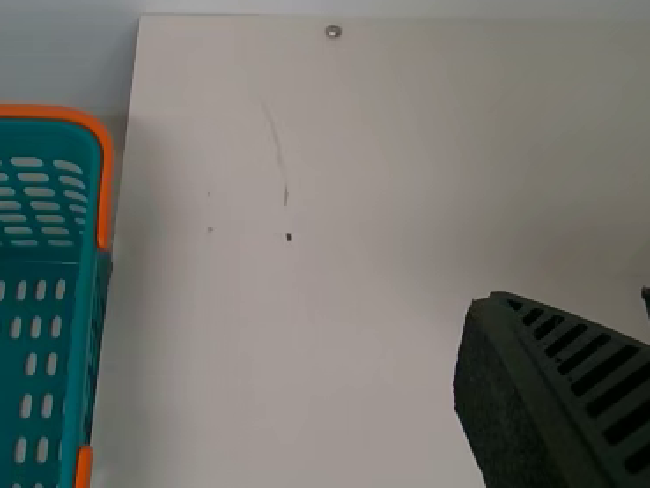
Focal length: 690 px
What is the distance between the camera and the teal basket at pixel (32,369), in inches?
22.0 in

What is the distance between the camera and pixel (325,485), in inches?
16.5 in

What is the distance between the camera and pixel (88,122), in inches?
18.4 in

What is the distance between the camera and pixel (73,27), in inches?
23.5 in

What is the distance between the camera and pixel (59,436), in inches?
20.9 in

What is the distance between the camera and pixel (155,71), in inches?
22.0 in

